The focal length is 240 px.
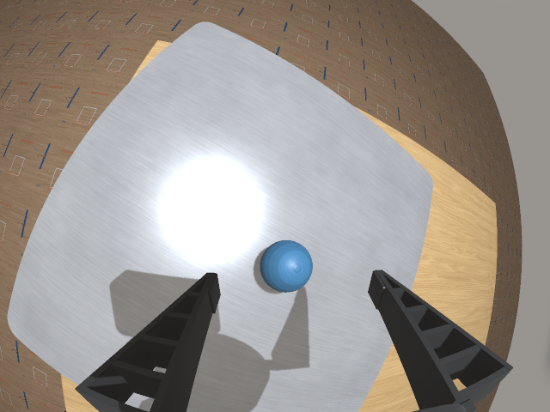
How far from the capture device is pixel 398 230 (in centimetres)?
24.6

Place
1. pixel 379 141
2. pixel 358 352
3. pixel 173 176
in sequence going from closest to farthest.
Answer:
pixel 173 176 < pixel 358 352 < pixel 379 141

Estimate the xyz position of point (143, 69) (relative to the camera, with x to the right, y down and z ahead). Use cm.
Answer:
(-13.0, -13.4, 17.9)

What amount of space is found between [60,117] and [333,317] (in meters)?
1.246

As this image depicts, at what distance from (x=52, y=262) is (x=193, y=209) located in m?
0.135

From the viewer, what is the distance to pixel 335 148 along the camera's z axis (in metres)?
0.234

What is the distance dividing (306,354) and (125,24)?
5.271 feet

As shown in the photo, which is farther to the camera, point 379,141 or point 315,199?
point 379,141

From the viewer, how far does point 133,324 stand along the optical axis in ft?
0.471

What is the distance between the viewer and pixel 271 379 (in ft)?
0.558

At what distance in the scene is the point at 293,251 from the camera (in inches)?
6.30

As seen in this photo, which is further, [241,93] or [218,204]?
[241,93]

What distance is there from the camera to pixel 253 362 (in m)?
0.169

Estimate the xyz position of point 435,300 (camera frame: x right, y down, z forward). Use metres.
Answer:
(0.222, 0.132, 0.255)

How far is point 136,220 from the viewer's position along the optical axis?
6.30 inches

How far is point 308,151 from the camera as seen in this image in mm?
221

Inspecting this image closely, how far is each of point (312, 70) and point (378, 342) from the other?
135.1 centimetres
